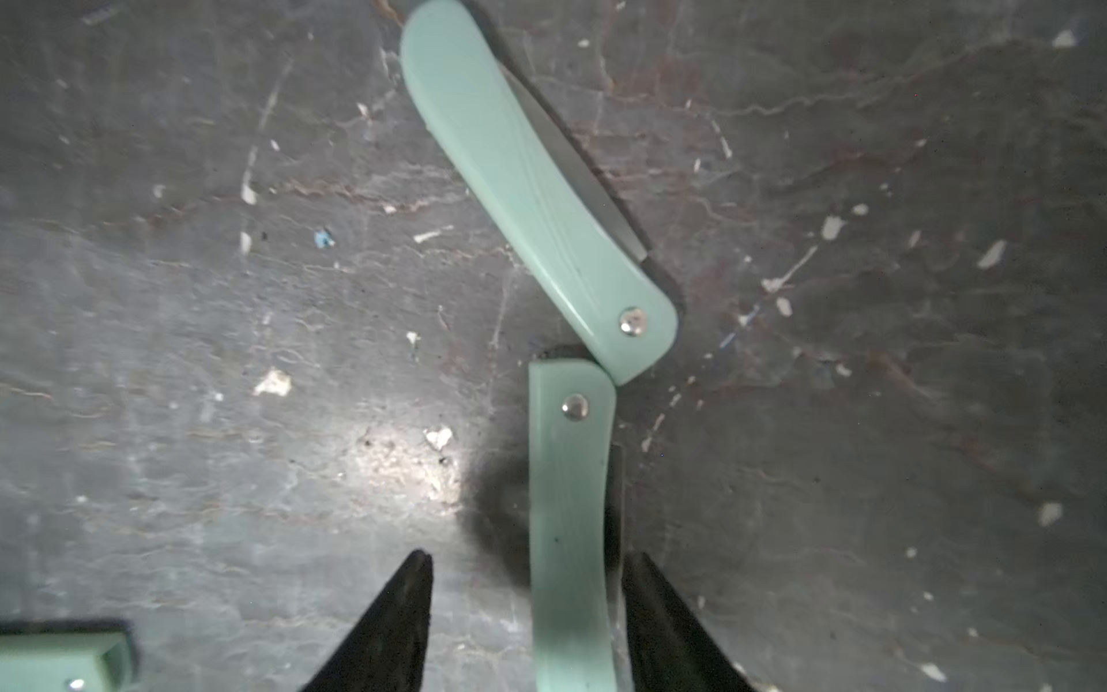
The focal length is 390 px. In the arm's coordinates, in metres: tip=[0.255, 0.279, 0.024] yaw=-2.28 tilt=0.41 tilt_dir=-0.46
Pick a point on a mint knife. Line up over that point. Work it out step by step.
Mint knife: at (569, 540)
Going straight down, the gripper lands at: (538, 548)
Offset right in the picture ≈ 0.008 m
Offset up in the picture ≈ 0.002 m
Picture right, in the arm's axes = (cos(yaw), sin(yaw)) = (cos(-2.28), sin(-2.28)) = (-0.651, -0.759)
Picture up, in the arm's axes = (-sin(yaw), cos(yaw)) = (0.759, -0.651)
Move = offset right · picture right + offset up · picture up = 0.008 · (-0.651, -0.759) + 0.002 · (0.759, -0.651) = (-0.004, -0.007) m
New position = tip + move = (0.255, 0.279) + (-0.004, -0.007) = (0.251, 0.272) m
Length of the move = √((-0.004)² + (-0.007)²) = 0.008 m
Lined up before the move (within 0.02 m)? 0.008 < 0.02, so yes
